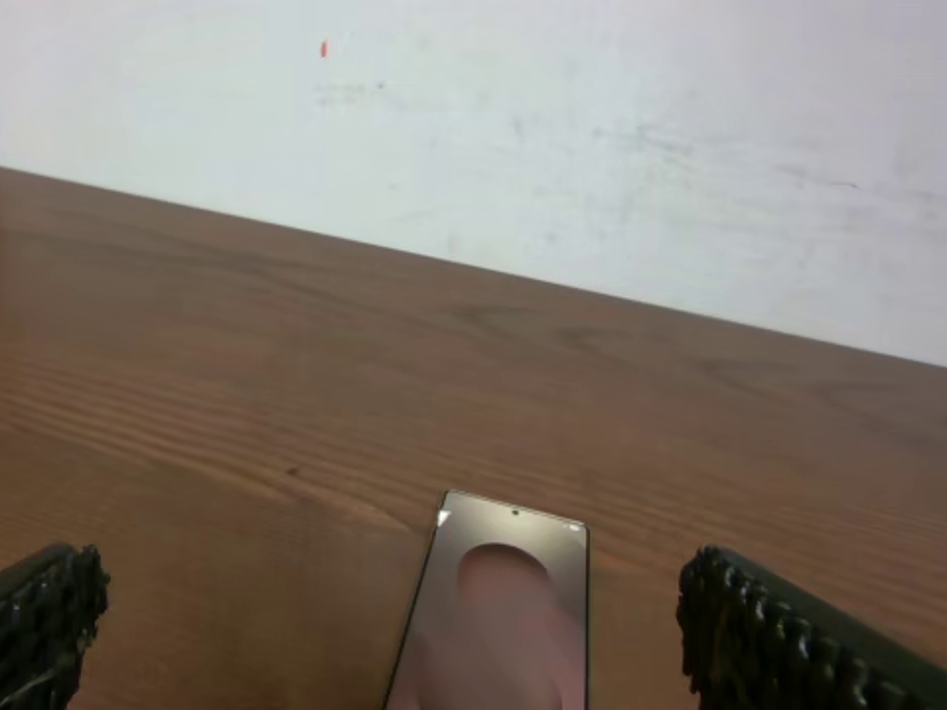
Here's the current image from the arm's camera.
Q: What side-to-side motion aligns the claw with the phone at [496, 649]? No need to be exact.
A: 4 centimetres to the right
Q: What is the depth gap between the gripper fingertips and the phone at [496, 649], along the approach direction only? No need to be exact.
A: approximately 12 centimetres
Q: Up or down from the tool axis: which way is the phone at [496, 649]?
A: down
